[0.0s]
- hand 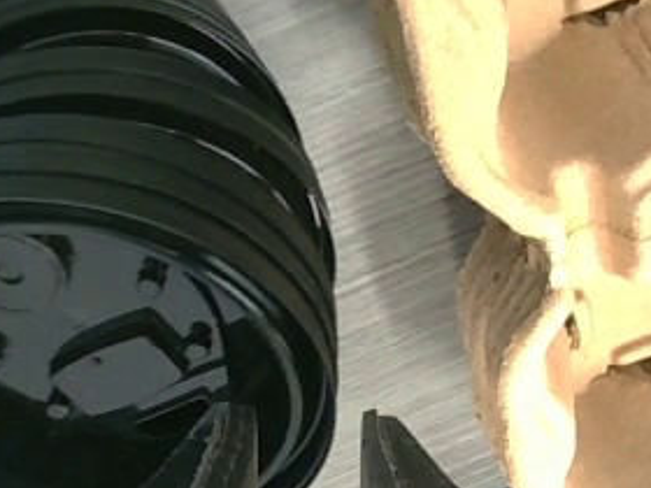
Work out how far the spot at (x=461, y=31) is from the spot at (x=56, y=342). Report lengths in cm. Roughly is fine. roughly 9 centimeters
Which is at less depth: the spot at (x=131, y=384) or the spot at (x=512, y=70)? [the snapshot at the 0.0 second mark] the spot at (x=131, y=384)
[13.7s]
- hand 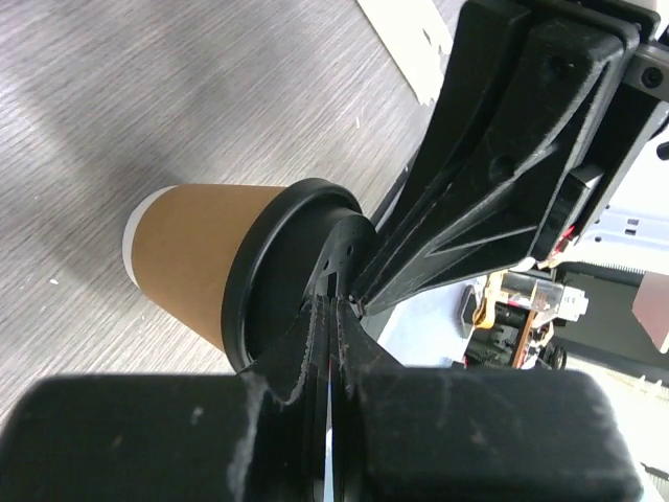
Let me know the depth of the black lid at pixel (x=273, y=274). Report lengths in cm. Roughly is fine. roughly 14 centimeters
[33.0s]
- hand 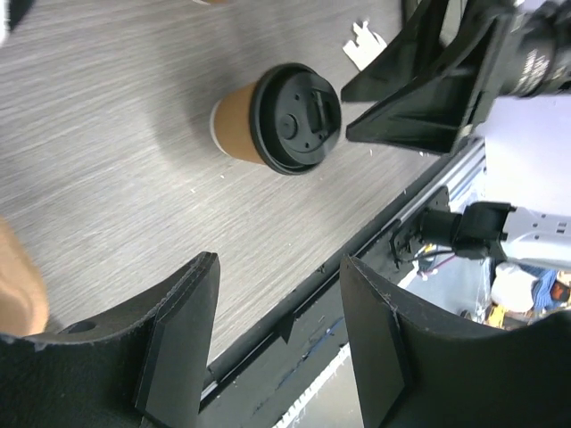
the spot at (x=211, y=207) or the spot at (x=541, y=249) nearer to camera the spot at (x=211, y=207)
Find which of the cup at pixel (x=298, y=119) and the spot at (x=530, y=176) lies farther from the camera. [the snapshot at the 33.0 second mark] the spot at (x=530, y=176)
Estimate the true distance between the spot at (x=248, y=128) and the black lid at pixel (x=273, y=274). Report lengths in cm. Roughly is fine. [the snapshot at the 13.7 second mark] roughly 13 centimeters
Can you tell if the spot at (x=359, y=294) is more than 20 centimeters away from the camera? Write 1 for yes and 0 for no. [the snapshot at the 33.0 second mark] 0
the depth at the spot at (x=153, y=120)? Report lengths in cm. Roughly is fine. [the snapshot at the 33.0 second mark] roughly 30 centimeters
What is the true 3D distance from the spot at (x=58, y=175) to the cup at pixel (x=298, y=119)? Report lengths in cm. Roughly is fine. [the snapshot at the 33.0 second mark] roughly 18 centimeters
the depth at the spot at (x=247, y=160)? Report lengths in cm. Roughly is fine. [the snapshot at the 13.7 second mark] roughly 25 centimeters
